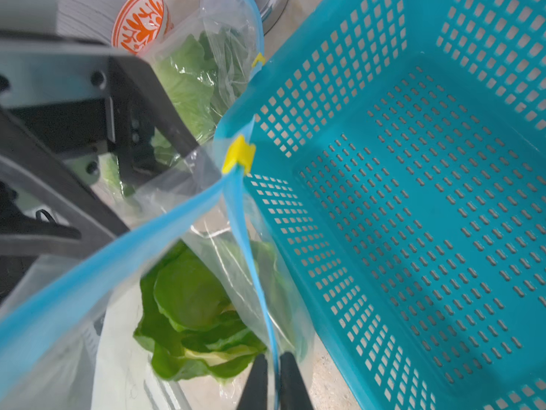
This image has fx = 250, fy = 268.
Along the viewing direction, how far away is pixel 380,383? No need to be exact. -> approximately 177 millimeters
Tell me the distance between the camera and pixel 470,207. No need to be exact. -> approximately 233 millimeters
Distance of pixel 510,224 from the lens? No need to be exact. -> approximately 219 millimeters
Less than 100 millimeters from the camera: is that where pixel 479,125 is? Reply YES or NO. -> NO
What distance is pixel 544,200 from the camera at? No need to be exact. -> approximately 212 millimeters
